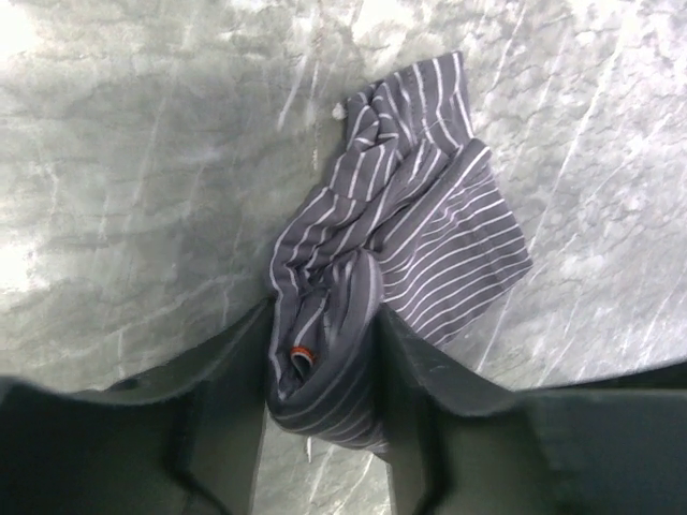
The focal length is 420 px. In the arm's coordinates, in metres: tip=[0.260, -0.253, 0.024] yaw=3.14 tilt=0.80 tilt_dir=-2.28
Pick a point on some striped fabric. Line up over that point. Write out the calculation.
Striped fabric: at (409, 227)
Where the gripper would land: (325, 310)
Gap right in the image ≈ 0.032 m
Gap up in the image ≈ 0.027 m
Image right, in the arm's axes = (cos(yaw), sin(yaw)) = (cos(3.14), sin(3.14)) = (-1.000, 0.002)
Image up, in the arm's axes = (-sin(yaw), cos(yaw)) = (-0.002, -1.000)
Move = gap right · image right + gap up · image up = 0.032 · (-1.000, 0.002) + 0.027 · (-0.002, -1.000) = (-0.032, -0.027) m
Goal = tip + move = (0.260, -0.253) + (-0.032, -0.027) = (0.228, -0.280) m
Length of the move = √((-0.032)² + (-0.027)²) = 0.042 m
Already lined up (within 0.02 m)? 0.042 ≥ 0.02, so no
